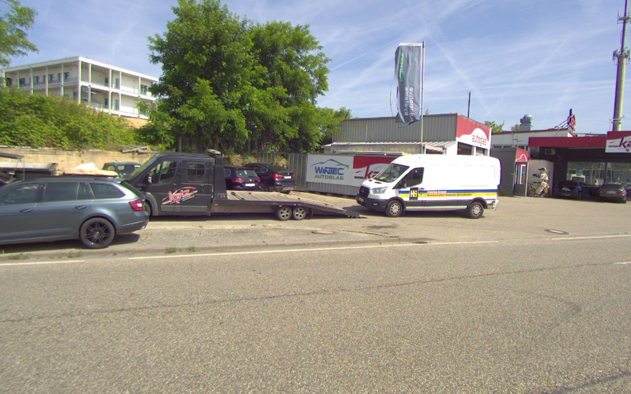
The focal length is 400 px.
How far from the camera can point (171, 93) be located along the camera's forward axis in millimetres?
20285

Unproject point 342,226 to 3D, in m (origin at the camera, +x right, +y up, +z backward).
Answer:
(0.84, -0.89, -12.68)

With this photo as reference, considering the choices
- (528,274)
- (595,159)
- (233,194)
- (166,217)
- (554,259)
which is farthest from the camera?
(595,159)

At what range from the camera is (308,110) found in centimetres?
2665

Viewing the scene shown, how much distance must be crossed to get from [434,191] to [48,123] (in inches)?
629

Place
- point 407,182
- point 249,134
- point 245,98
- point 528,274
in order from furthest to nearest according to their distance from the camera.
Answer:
point 249,134 → point 245,98 → point 407,182 → point 528,274

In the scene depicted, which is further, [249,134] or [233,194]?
[249,134]

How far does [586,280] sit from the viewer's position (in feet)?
22.8

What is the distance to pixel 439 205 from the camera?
16840 millimetres

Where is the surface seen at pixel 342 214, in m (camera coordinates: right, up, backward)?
(1.01, -0.65, -15.24)

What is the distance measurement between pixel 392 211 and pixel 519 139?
28.5 meters

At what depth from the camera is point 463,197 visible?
16877 mm

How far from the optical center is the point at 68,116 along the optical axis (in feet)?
54.9

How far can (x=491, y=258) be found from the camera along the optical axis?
891 cm

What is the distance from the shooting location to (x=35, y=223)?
7.89 m

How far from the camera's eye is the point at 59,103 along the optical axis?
57.1ft

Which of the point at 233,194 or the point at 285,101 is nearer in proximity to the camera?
the point at 233,194

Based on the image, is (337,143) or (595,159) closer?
(337,143)

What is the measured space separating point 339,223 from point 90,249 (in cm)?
780

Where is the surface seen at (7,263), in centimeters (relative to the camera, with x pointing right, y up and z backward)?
(-546, -113, -684)

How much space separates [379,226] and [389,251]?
13.0 feet

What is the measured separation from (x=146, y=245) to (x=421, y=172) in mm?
11201

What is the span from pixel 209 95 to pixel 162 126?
9.47 feet
